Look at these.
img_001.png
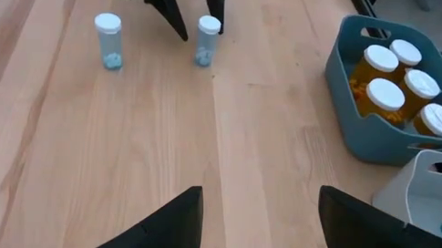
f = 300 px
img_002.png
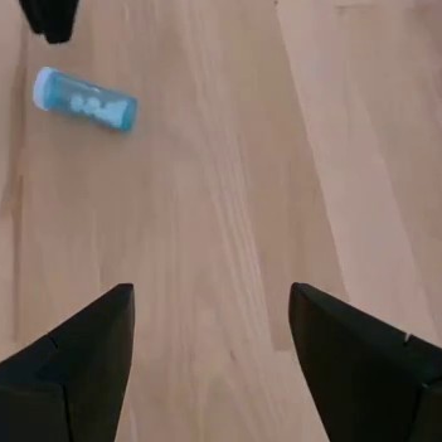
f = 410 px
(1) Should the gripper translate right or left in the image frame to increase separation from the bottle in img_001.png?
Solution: right
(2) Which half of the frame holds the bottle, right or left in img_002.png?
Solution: left
